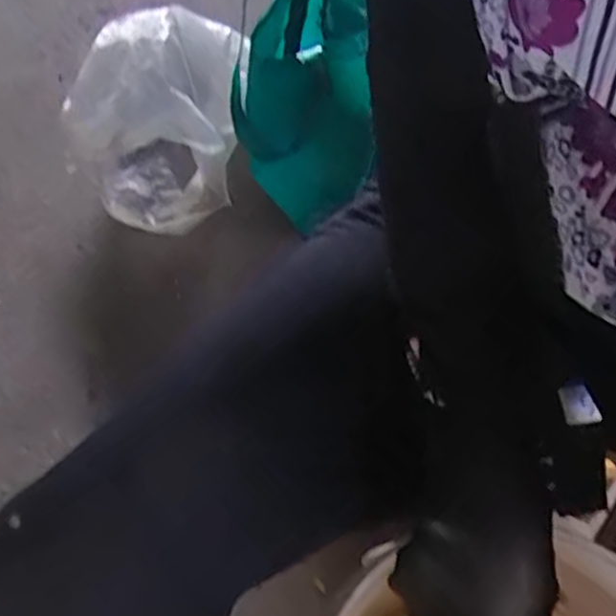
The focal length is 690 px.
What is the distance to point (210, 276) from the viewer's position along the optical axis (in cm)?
102.3

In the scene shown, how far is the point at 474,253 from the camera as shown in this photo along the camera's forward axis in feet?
1.411

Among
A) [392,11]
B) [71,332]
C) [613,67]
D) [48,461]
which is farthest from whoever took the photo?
[71,332]

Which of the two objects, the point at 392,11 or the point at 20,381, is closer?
the point at 392,11

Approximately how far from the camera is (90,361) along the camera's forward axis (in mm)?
973

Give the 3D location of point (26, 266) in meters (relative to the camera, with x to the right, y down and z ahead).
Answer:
(-0.438, -0.065, 1.066)

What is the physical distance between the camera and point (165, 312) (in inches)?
40.00

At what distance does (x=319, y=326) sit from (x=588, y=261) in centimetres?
15.8

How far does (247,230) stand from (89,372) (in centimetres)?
30.6

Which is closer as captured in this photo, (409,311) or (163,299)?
(409,311)

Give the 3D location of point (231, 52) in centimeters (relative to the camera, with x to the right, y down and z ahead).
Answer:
(-10.5, -34.8, 93.6)

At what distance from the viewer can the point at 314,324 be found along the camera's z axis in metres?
0.424

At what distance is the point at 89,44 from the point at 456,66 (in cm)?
70.1

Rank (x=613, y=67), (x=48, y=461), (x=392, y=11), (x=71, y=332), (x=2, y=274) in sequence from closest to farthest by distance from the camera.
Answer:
(x=613, y=67) → (x=392, y=11) → (x=48, y=461) → (x=71, y=332) → (x=2, y=274)

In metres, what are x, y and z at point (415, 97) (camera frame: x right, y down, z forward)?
(0.060, -0.118, 0.384)

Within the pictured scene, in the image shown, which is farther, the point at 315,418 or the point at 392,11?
the point at 315,418

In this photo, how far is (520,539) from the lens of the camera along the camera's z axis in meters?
0.346

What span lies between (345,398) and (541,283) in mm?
143

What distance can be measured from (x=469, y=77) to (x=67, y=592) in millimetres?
352

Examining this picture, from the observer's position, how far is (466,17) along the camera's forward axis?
373 mm

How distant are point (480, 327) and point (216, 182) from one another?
21.81 inches

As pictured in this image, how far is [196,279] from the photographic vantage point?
102.8 cm

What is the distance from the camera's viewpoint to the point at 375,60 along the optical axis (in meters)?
0.366
